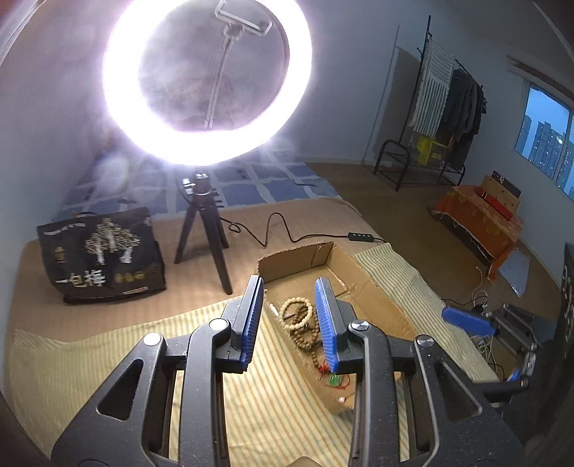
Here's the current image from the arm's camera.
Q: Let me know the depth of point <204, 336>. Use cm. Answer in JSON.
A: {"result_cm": 7.1}
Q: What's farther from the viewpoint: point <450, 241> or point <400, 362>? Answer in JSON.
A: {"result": "point <450, 241>"}
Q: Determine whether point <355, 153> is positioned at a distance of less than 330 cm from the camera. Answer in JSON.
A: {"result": true}
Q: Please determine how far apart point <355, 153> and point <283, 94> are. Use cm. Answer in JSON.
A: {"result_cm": 194.7}
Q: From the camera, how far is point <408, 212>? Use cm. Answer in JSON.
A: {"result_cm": 145.6}
